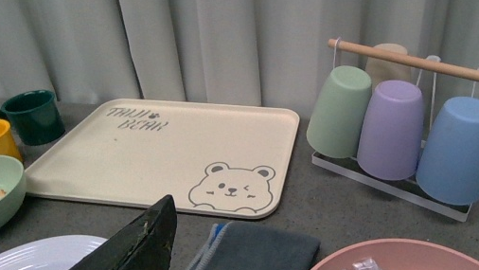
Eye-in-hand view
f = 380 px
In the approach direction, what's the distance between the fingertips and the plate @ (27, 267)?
7.3 inches along the approach axis.

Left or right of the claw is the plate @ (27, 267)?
Left for the plate @ (27, 267).

